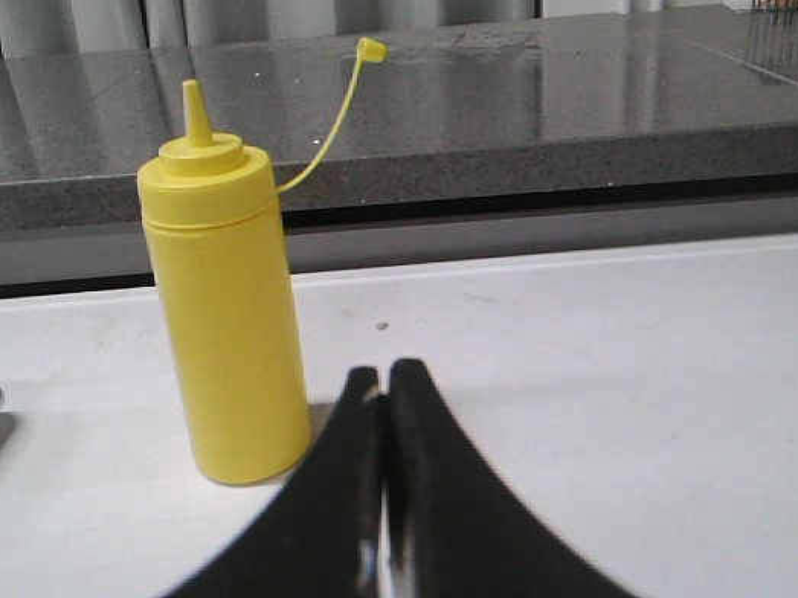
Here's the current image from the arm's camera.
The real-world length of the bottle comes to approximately 20.0cm.
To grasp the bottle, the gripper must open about 5.9cm.
